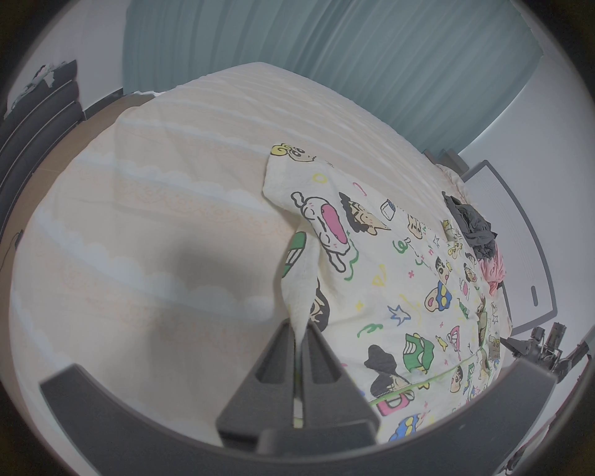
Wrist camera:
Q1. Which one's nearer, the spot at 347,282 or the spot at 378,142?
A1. The spot at 347,282.

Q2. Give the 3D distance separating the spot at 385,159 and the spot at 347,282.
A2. 354 millimetres.

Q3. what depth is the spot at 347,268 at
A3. 105 millimetres.

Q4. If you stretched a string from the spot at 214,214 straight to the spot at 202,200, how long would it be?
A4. 15 millimetres.

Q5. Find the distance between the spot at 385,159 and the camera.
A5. 323 millimetres.

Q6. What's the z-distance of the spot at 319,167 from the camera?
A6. 140 millimetres.

